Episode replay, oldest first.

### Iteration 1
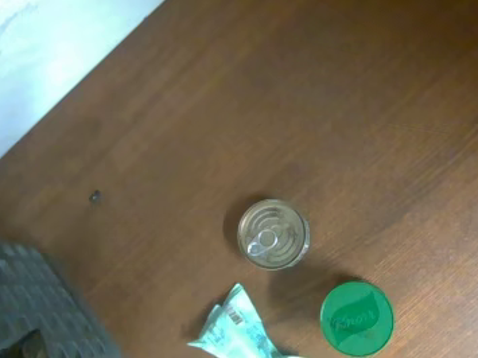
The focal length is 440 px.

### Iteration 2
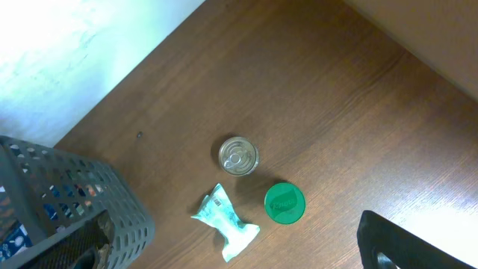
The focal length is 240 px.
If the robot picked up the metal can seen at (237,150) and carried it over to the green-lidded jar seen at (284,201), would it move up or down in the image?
down
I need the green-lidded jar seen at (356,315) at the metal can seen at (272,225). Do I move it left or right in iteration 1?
left
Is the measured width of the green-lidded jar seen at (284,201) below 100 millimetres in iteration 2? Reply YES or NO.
YES
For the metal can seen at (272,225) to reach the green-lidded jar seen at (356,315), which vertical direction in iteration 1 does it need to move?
down
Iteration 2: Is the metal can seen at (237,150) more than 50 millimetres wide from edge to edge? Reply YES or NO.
YES
